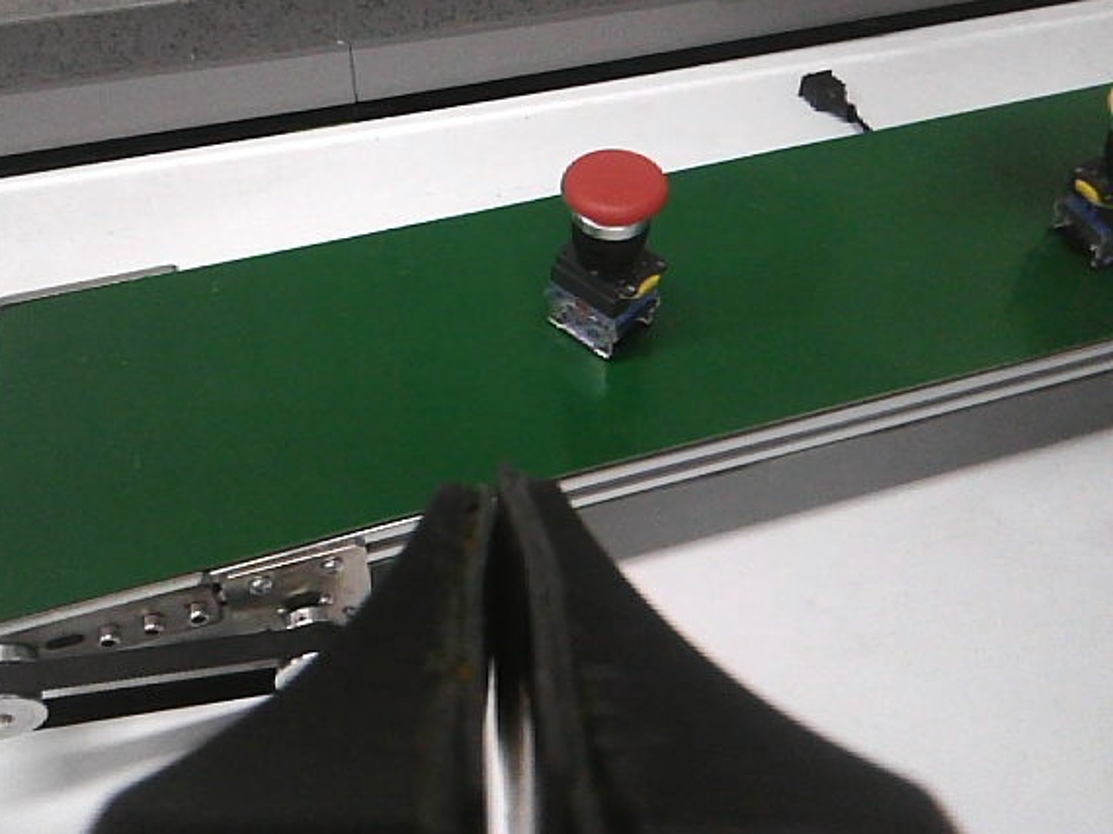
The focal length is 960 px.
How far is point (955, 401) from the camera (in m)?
0.385
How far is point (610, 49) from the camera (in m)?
0.627
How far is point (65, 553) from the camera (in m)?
0.329
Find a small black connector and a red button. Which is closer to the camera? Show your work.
Small black connector: pixel (824, 90), depth ≈ 61.7 cm
Red button: pixel (616, 188), depth ≈ 32.8 cm
Depths: 32.8 < 61.7
Closer to the camera: red button
